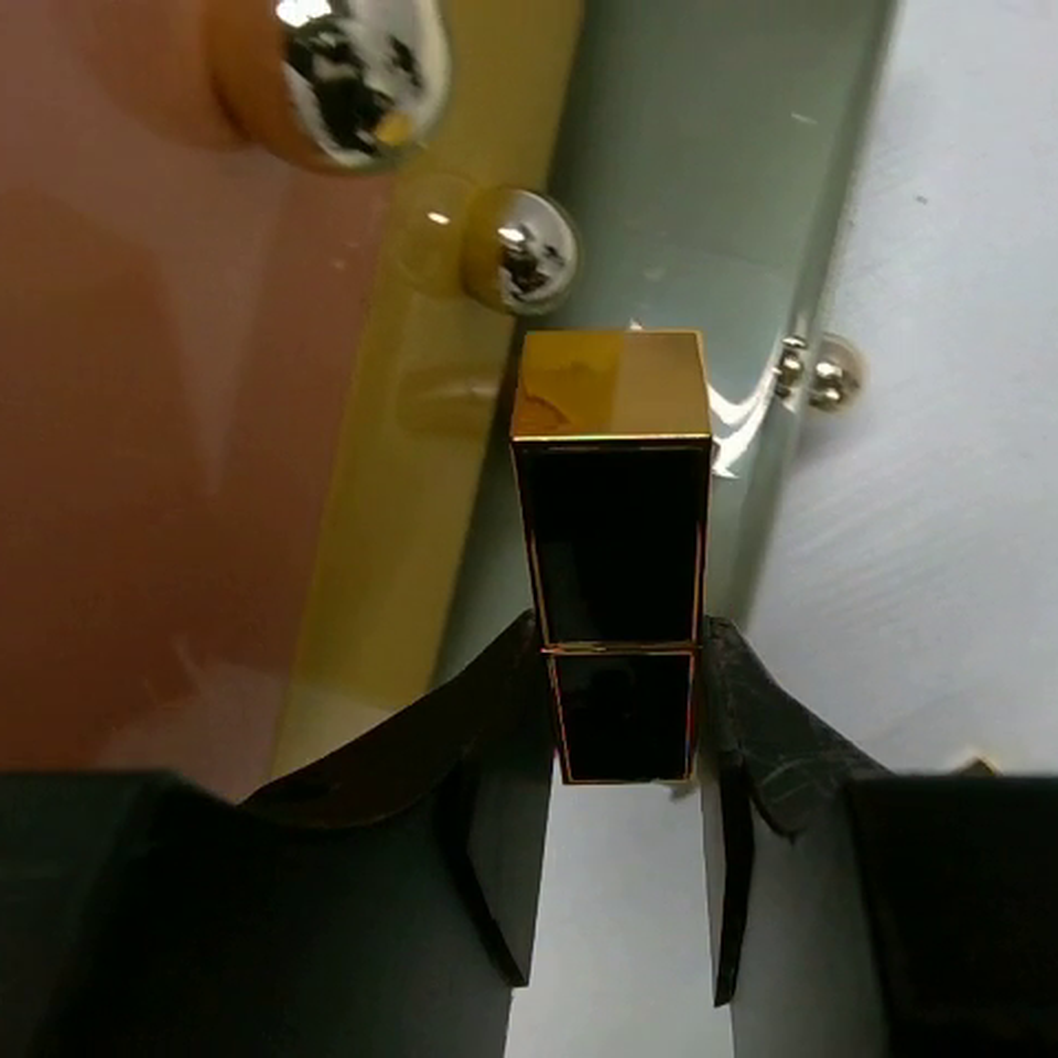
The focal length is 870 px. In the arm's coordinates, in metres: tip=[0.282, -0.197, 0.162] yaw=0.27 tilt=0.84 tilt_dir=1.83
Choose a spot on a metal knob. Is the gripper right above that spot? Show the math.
Metal knob: pixel (336, 82)
Going straight down, the gripper lands at: (629, 634)
Offset right in the image ≈ -0.026 m
Offset up in the image ≈ 0.063 m
Image right, in the arm's axes = (cos(yaw), sin(yaw)) = (cos(0.27), sin(0.27)) = (0.964, 0.267)
Image up, in the arm's axes = (-sin(yaw), cos(yaw)) = (-0.267, 0.964)
Move = offset right × image right + offset up × image up = -0.026 × (0.964, 0.267) + 0.063 × (-0.267, 0.964) = (-0.042, 0.054) m
Target = tip + move = (0.282, -0.197) + (-0.042, 0.054) = (0.240, -0.143) m
Distance to move = √((-0.042)² + 0.054²) = 0.068 m
Lined up (within 0.02 m)? 0.068 ≥ 0.02, so no
